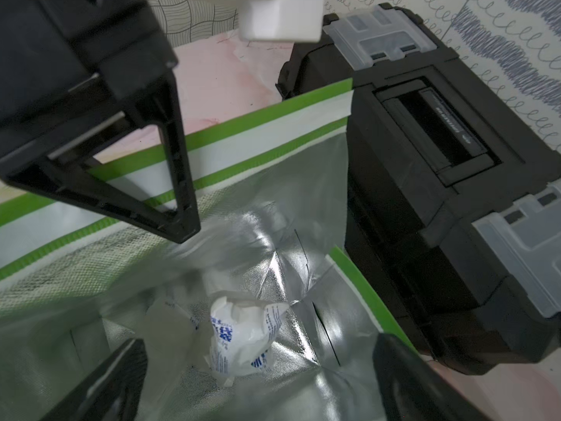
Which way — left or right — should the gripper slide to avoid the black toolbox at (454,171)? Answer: left
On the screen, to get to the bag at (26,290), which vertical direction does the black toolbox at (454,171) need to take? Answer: down
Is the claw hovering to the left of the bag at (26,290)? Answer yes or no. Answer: No.
